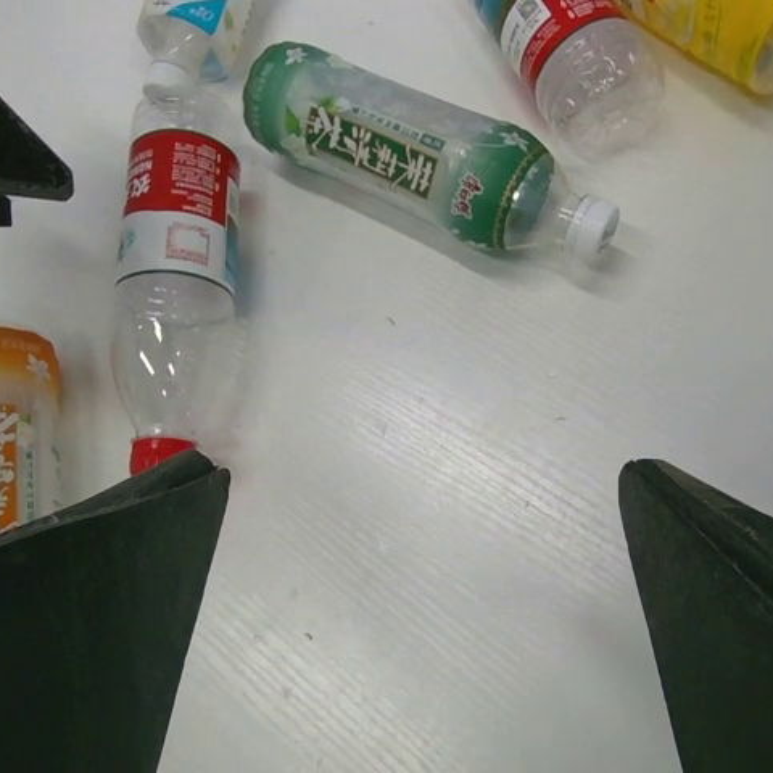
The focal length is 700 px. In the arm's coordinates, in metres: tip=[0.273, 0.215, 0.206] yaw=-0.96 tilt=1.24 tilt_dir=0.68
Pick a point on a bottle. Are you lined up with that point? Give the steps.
Bottle: at (438, 160)
Going straight down, the gripper lands at: (506, 565)
Error right in the picture ≈ -0.021 m
Error up in the picture ≈ 0.189 m
Picture right, in the arm's axes = (cos(yaw), sin(yaw)) = (cos(-0.96), sin(-0.96)) = (0.574, -0.819)
Picture up, in the arm's axes = (-sin(yaw), cos(yaw)) = (0.819, 0.574)
Move = error right × picture right + error up × picture up = -0.021 × (0.574, -0.819) + 0.189 × (0.819, 0.574) = (0.143, 0.126) m
New position = tip + move = (0.273, 0.215) + (0.143, 0.126) = (0.416, 0.341) m
Distance to move = √(0.143² + 0.126²) = 0.191 m
Lined up (within 0.02 m)? 0.191 ≥ 0.02, so no
